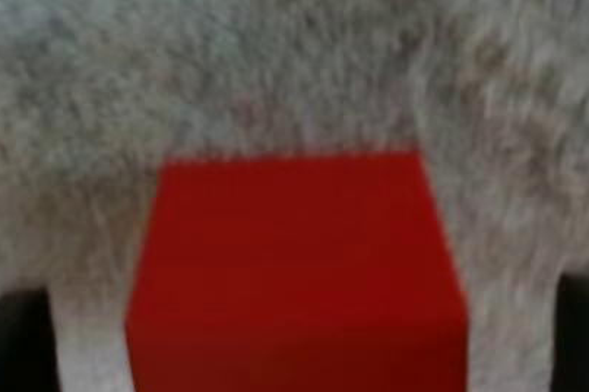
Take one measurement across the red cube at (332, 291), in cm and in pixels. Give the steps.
Real span ≈ 3.7 cm
Edges: (133, 291), (461, 291)
Apparent span = 461 − 133 = 328 px
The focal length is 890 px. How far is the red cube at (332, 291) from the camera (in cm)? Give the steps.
Depth = focal length × real span ÷ apparent span = 890 × 3.7 ÷ 328 = 10.0 cm
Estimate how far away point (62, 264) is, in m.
0.141
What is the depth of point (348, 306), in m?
0.099
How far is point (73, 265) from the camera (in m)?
0.141
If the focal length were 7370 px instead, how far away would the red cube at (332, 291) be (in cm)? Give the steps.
Depth = focal length × real span ÷ apparent span = 7370 × 3.7 ÷ 328 = 83.1 cm
